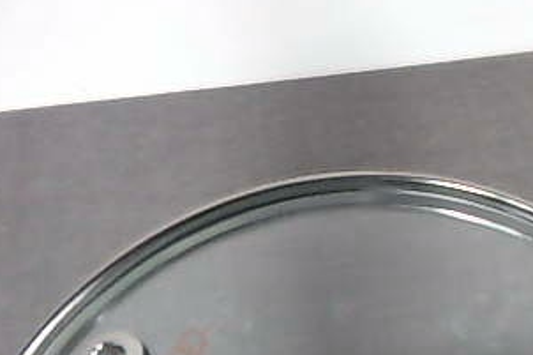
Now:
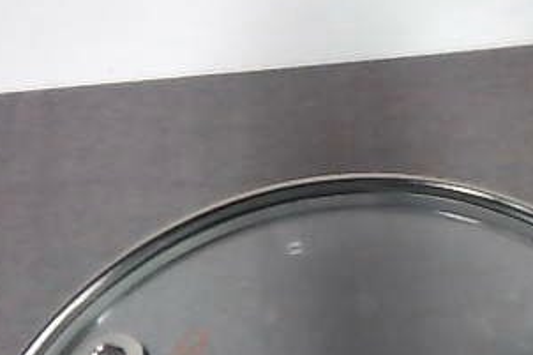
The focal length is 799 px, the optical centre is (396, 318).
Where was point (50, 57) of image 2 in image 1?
[25, 78]
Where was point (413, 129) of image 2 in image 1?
[382, 140]
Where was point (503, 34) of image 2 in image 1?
[467, 46]
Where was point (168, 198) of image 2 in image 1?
[143, 212]
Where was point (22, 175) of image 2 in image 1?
out of view
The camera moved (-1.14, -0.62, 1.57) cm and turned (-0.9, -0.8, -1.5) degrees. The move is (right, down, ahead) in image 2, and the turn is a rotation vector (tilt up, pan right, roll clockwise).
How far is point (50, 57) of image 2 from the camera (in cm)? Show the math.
Same point in image 1: (25, 78)
Lens distortion: small
Corrected for the turn = (25, 78) rotated by (0.9, 0.8, 1.5) degrees = (43, 56)
Parallax in x = 43 - 50 = -7 px, too small to triangulate
Estimated depth ≈ 57.4 cm
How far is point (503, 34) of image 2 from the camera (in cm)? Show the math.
Same point in image 1: (467, 46)
Lens distortion: small
Corrected for the turn = (467, 46) rotated by (0.9, 0.8, 1.5) degrees = (486, 34)
Parallax in x = 486 - 503 = -17 px
Pixels from centre = 486 - 396 = 90 px
Depth = (focal length × move right - pixels from centre × move ahead) / parallax = (799 × (-1.14) - 90 × 1.57) / (-17) = (-910.86 - 141.3) / (-17) = -1052.16 / (-17) = 61.9 cm
